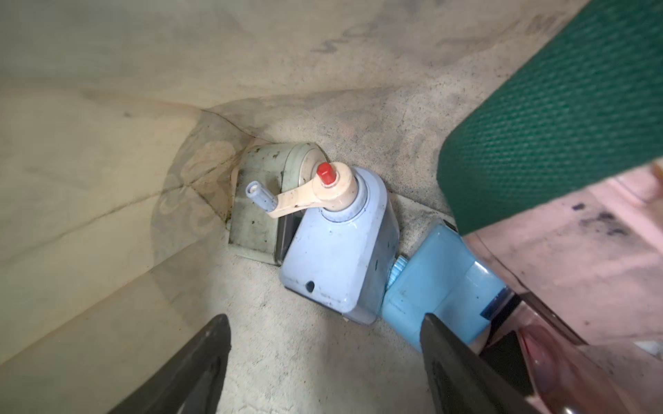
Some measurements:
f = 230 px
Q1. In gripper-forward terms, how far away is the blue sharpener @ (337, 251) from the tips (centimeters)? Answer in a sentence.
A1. The forward offset of the blue sharpener @ (337, 251) from the gripper's fingertips along the gripper's pointing direction is 4.0 cm.

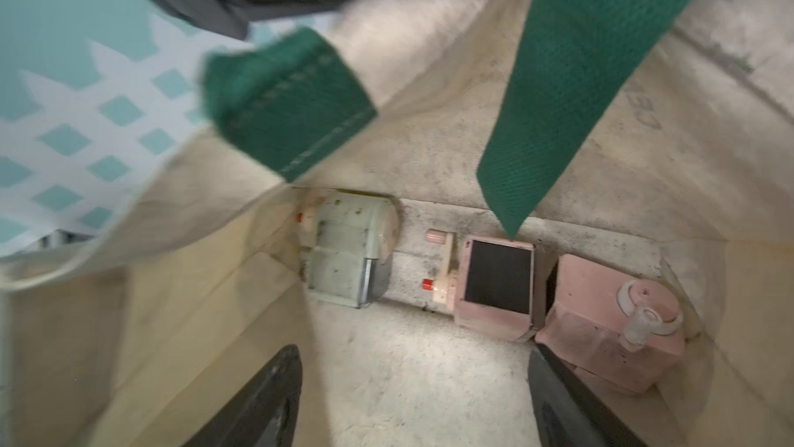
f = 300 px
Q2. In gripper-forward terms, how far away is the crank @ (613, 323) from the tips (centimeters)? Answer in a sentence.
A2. The forward offset of the crank @ (613, 323) from the gripper's fingertips along the gripper's pointing direction is 7.7 cm.

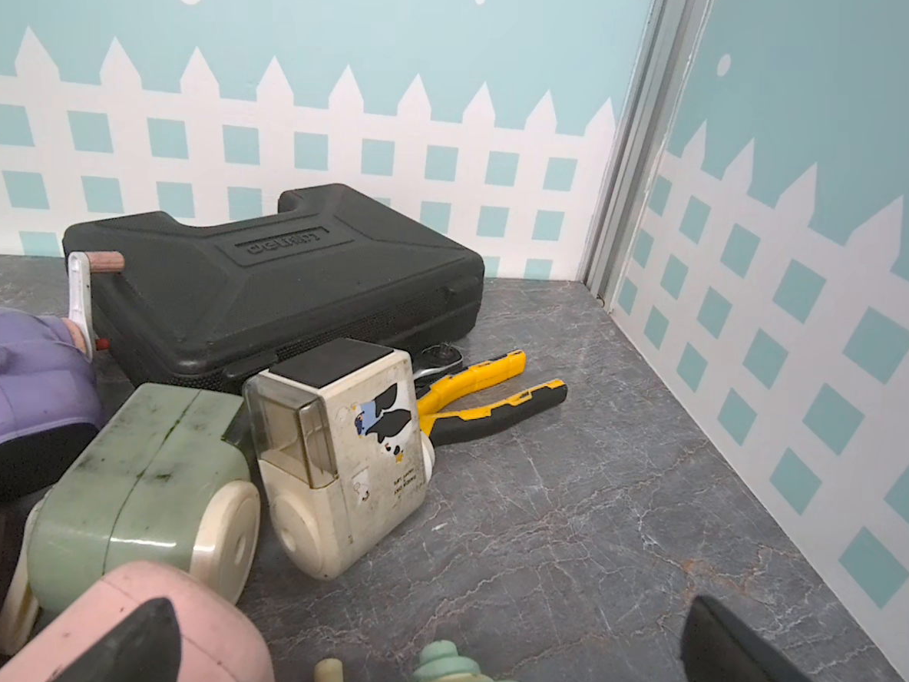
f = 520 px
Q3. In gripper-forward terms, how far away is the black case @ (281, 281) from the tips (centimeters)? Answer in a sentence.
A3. The forward offset of the black case @ (281, 281) from the gripper's fingertips along the gripper's pointing direction is 23.7 cm.

